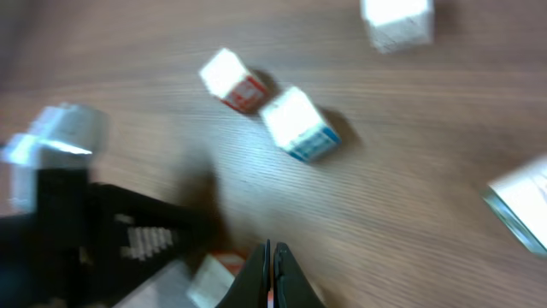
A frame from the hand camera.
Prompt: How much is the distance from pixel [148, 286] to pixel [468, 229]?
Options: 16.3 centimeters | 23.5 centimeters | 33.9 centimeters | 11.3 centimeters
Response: 23.5 centimeters

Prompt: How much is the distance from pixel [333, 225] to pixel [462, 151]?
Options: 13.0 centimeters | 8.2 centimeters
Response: 8.2 centimeters

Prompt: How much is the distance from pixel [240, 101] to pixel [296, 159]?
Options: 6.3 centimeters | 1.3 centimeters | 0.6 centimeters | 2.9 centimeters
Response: 6.3 centimeters

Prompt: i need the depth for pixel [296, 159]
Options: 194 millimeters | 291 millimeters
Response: 194 millimeters

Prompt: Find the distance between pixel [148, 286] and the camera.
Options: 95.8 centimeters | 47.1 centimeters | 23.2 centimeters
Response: 23.2 centimeters

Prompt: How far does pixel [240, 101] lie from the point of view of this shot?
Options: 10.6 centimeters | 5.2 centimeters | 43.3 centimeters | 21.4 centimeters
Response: 21.4 centimeters

